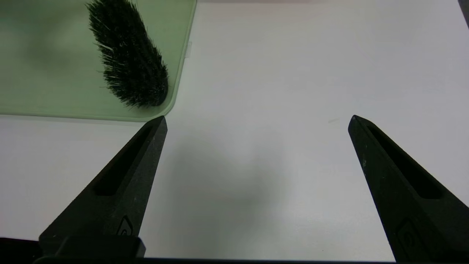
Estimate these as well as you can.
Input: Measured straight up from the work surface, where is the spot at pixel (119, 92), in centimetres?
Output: 6.1
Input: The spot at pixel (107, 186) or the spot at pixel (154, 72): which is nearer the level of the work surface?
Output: spot at pixel (154, 72)
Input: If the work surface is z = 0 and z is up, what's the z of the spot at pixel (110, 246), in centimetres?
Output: 21.0
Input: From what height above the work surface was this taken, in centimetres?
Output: 27.0
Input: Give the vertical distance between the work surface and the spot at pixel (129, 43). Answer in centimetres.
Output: 7.7
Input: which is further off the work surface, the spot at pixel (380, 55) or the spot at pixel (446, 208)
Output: spot at pixel (446, 208)
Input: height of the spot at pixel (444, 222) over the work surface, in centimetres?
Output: 20.1
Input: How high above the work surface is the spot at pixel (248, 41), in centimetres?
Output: 0.0
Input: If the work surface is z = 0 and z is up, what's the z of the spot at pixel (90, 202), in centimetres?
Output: 20.1
